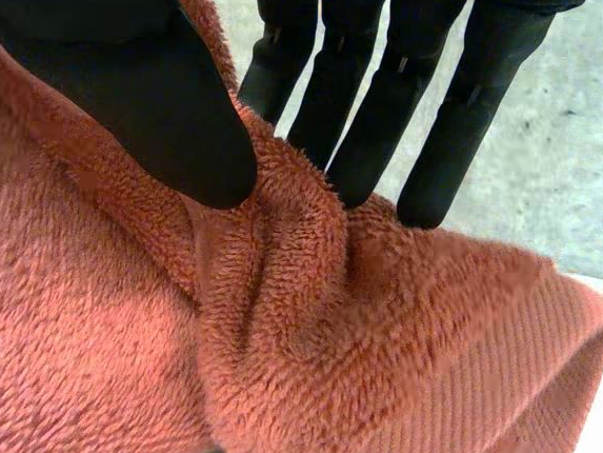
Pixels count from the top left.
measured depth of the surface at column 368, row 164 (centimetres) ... 13
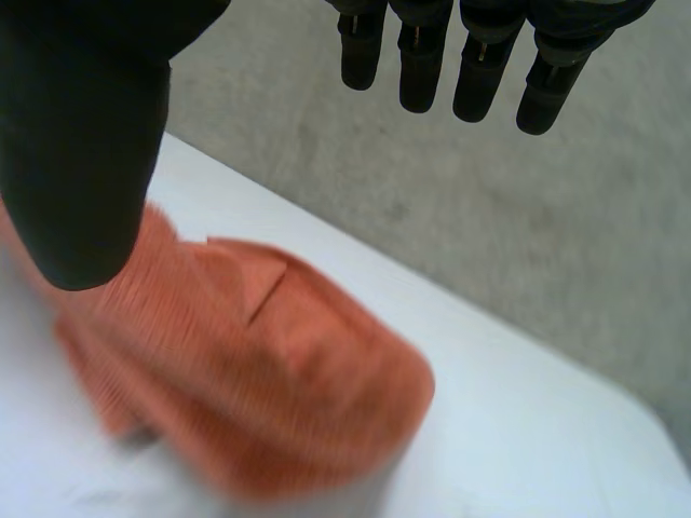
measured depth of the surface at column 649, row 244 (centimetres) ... 54
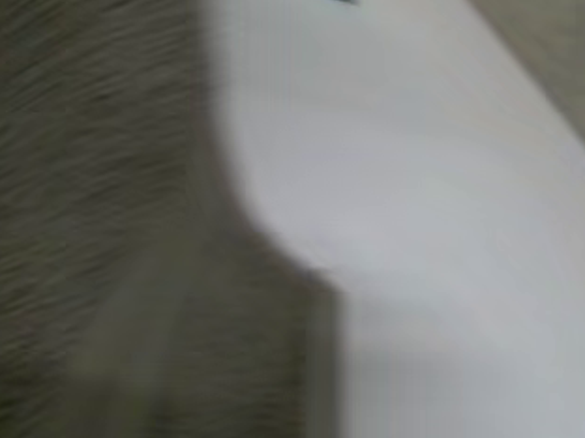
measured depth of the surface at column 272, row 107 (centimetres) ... 37
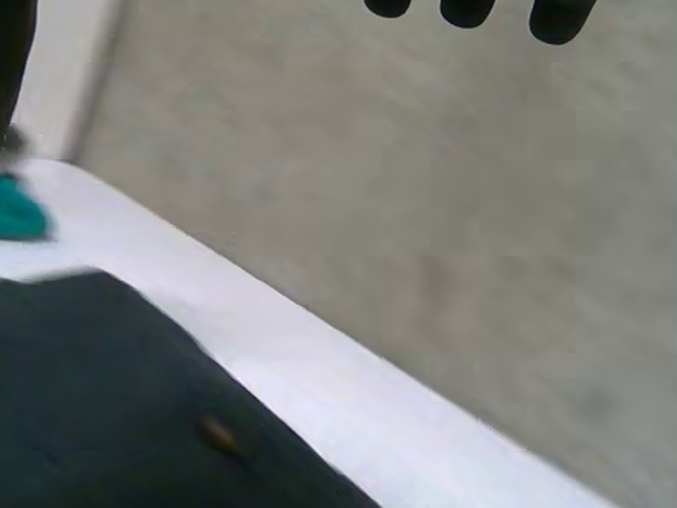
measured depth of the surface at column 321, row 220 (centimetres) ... 70
